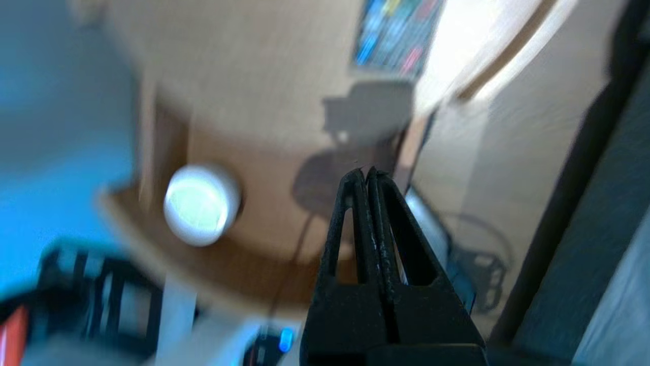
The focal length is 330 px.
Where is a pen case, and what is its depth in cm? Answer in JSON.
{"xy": [393, 36], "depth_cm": 22.6}
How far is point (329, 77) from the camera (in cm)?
24.4
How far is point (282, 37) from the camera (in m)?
0.24
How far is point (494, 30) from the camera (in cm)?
21.6
